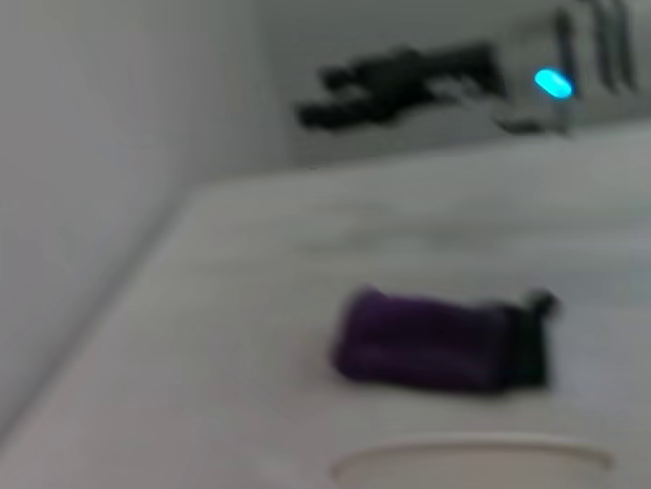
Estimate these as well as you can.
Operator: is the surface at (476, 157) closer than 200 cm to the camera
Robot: Yes
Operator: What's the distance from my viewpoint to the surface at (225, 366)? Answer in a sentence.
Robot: As far as I can tell, the surface at (225, 366) is 58.3 cm from the camera.
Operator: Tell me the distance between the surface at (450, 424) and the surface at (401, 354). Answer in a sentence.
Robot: The segment joining the surface at (450, 424) and the surface at (401, 354) has a length of 5.6 cm.
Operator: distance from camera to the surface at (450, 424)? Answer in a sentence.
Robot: Looking through the camera, the surface at (450, 424) is about 47.6 cm away.
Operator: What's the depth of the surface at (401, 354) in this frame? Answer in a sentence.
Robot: Measured from the camera, the surface at (401, 354) is 50.9 cm away.
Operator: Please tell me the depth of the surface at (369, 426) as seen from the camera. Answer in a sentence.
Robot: From the lens, the surface at (369, 426) is about 48.9 cm away.
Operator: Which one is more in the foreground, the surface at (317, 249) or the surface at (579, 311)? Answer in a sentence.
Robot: From the camera's viewpoint, the closer of the surface at (317, 249) and the surface at (579, 311) is the surface at (579, 311).
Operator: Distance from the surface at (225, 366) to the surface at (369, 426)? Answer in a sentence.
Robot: The estimated distance from the surface at (225, 366) to the surface at (369, 426) is 13.9 cm.
